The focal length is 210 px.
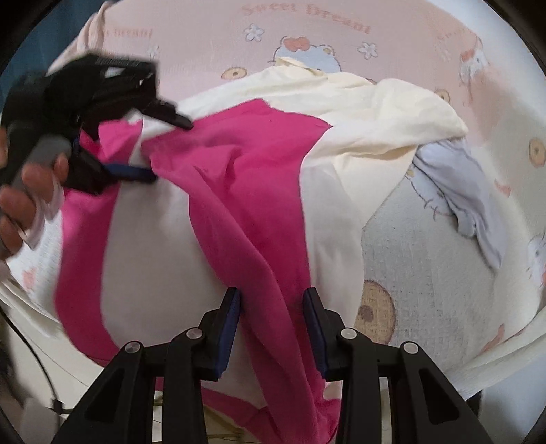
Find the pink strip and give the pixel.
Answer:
[266,212]

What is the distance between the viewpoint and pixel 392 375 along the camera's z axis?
58mm

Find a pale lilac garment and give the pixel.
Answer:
[456,184]

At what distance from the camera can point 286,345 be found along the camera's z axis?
102 mm

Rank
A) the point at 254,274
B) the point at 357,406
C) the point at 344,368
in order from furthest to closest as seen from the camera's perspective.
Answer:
the point at 254,274
the point at 344,368
the point at 357,406

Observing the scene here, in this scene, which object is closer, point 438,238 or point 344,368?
point 344,368

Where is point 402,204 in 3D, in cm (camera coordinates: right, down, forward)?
(14.3, -2.2, 20.5)

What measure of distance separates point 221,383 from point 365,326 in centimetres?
11.4

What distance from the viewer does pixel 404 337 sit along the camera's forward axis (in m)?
0.130

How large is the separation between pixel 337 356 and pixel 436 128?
355mm

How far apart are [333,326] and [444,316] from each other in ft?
0.487

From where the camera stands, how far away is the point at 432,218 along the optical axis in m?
0.202

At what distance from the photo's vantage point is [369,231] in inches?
7.12

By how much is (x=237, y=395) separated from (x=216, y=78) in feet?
1.952

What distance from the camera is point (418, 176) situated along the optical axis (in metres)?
0.237

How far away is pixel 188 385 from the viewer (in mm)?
48

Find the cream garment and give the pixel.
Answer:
[377, 112]

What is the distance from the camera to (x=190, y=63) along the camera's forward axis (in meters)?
0.432

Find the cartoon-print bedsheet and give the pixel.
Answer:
(308, 39)

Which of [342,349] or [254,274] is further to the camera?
[254,274]

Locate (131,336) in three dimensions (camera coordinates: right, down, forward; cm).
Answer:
(-10.8, 8.5, 11.8)
